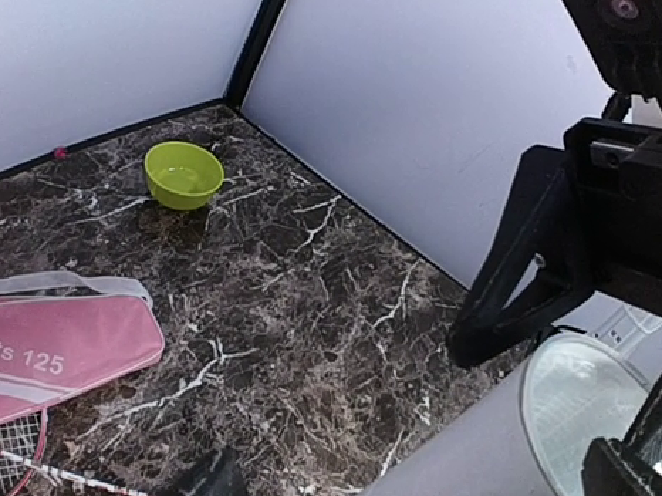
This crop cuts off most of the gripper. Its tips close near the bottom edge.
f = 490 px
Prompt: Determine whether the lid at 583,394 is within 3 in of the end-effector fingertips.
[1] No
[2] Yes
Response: [2] Yes

